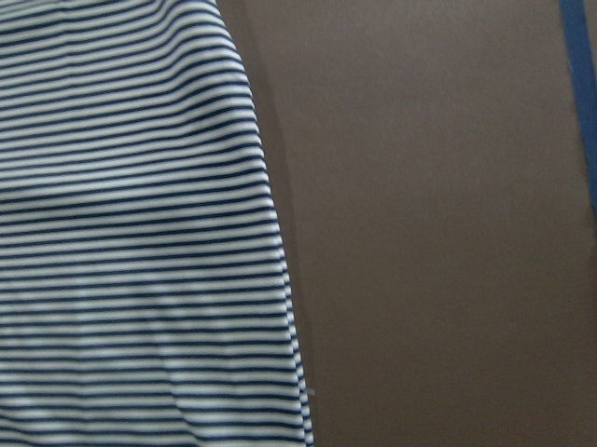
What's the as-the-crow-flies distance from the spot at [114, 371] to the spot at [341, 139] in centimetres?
15.9
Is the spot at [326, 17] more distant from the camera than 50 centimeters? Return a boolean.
false
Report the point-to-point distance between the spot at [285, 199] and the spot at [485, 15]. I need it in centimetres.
12.6
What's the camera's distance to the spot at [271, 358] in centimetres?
19.9
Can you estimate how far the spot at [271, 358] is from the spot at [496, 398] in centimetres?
10.0
